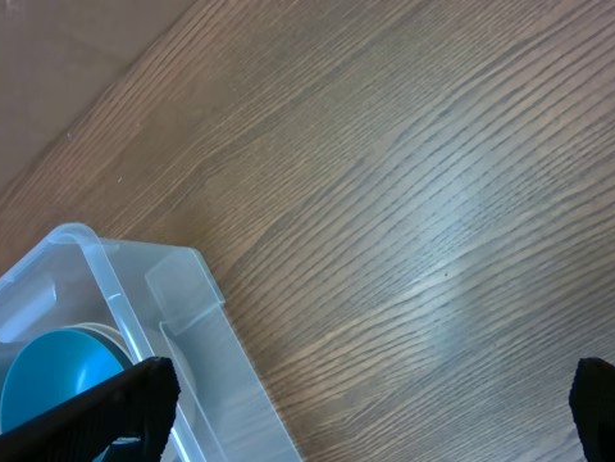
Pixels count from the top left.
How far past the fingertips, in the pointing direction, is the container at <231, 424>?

Something like 0.23 meters.

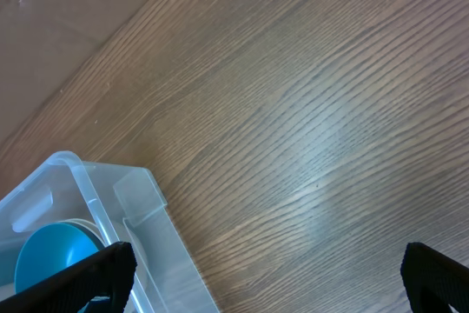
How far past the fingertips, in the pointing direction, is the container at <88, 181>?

Something like 0.19 meters.

